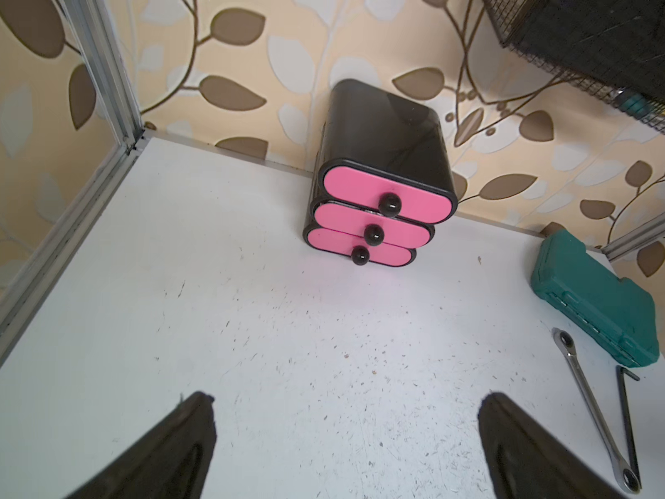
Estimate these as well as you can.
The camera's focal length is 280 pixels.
Prompt: Distance, the hex key at pixel (x=627, y=415) to the wrench at pixel (x=591, y=401)?
Response: About 7.4 centimetres.

Prompt: Tell me the distance from the viewpoint to the hex key at pixel (x=627, y=415).
Response: About 45.2 centimetres.

Prompt: Is the point at (x=170, y=367) or is the wrench at pixel (x=591, y=401) the farther one from the camera?
Response: The wrench at pixel (x=591, y=401).

Prompt: What depth does the camera see the point at (x=470, y=199) at?
Response: About 62.9 centimetres.

